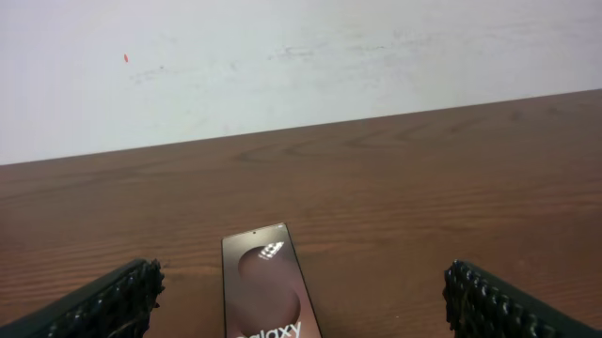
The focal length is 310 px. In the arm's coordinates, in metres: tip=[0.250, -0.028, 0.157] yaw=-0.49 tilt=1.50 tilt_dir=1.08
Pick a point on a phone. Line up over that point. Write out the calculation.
Phone: at (268, 309)
Going straight down, the gripper lands: below the picture
Offset right in the picture ~ -0.041 m
Offset up in the picture ~ 0.102 m
Picture right, in the arm's axes = (cos(yaw), sin(yaw)) = (cos(-0.49), sin(-0.49)) = (0.882, -0.471)
Picture up, in the arm's axes = (-sin(yaw), cos(yaw)) = (0.471, 0.882)
Move = offset right * picture right + offset up * picture up = -0.041 * (0.882, -0.471) + 0.102 * (0.471, 0.882) = (0.012, 0.109) m
New position = tip + move = (0.250, -0.028) + (0.012, 0.109) = (0.262, 0.081) m
Distance to move = sqrt(0.012**2 + 0.109**2) = 0.110 m
Lined up already (within 0.02 m)? 0.110 >= 0.02, so no
